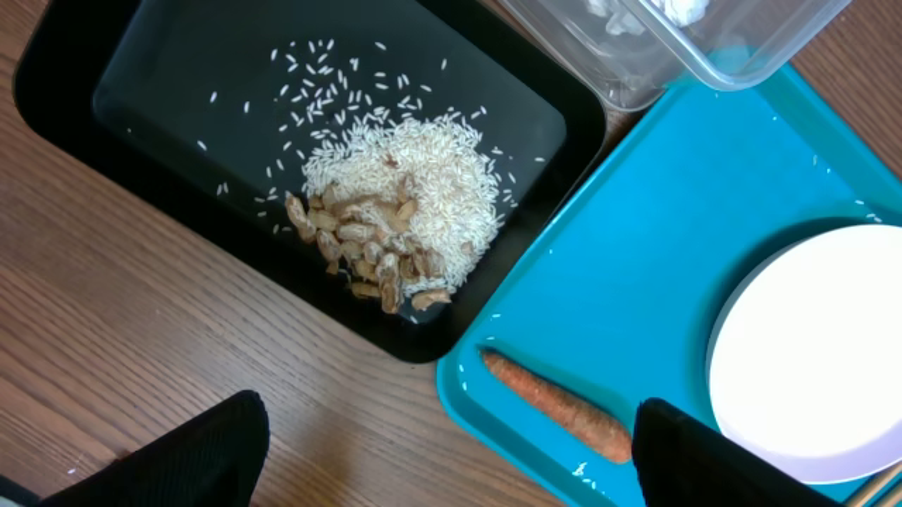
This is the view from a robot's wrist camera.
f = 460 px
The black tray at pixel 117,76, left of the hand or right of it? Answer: left
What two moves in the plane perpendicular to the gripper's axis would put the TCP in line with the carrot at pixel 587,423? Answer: right 9.0 cm / down 16.2 cm
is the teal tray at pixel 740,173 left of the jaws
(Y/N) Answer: N
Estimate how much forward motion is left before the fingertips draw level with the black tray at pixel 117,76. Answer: 21.3 cm
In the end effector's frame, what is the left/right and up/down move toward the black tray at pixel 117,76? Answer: left 19.6 cm / up 4.9 cm
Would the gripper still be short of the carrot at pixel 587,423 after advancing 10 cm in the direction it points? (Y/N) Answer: Y
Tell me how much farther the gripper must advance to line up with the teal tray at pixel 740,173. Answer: 21.8 cm
